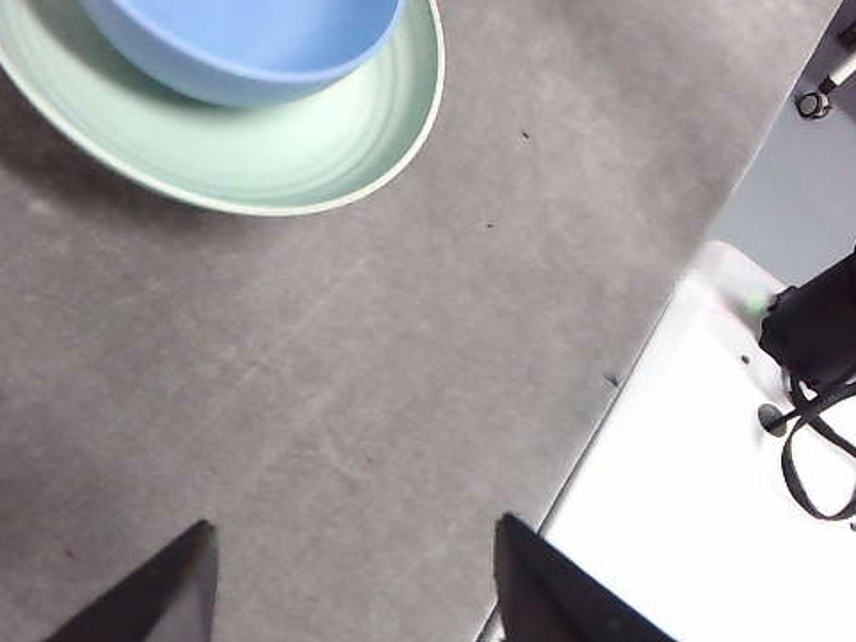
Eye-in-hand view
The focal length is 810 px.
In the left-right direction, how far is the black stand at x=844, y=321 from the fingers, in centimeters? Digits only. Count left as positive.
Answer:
-25.9
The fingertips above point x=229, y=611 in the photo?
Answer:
yes
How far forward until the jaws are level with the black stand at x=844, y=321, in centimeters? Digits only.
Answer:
30.8
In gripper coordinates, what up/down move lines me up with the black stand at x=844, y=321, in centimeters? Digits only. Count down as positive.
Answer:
+6.8
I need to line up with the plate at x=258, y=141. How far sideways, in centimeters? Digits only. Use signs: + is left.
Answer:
+5.1
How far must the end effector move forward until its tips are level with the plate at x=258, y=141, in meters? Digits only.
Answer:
0.309
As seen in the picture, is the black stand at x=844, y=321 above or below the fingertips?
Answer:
above
